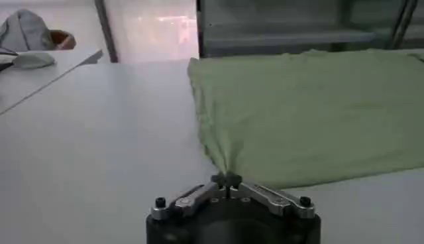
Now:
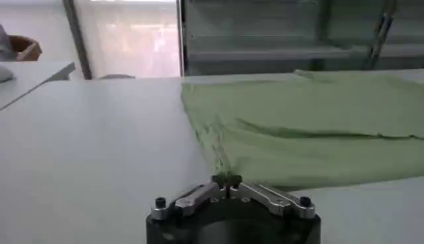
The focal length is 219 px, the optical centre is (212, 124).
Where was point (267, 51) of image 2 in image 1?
[282, 37]
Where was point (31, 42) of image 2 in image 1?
[67, 35]
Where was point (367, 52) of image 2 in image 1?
[389, 34]
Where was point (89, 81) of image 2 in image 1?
[114, 64]
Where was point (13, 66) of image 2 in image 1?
[54, 53]
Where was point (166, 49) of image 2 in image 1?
[187, 38]
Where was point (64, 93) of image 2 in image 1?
[93, 73]
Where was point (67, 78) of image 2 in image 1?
[96, 62]
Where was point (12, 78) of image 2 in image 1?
[53, 63]
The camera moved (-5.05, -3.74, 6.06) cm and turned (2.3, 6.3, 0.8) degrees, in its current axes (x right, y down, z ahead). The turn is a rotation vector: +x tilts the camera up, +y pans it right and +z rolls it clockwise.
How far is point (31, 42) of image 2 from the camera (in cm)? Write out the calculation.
Same point in image 1: (67, 35)
Lens distortion: small
Corrected for the turn = (67, 35) rotated by (-2.3, -6.3, -0.8) degrees = (31, 40)
Disparity in y = 40 - 42 = -2 px, too small to triangulate
Depth by eye: about 119.5 cm
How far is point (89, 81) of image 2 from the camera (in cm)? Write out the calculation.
Same point in image 1: (114, 64)
Lens distortion: small
Corrected for the turn = (114, 64) rotated by (-2.3, -6.3, -0.8) degrees = (84, 72)
Disparity in y = 72 - 81 = -9 px, too small to triangulate
Depth by eye: about 52.3 cm
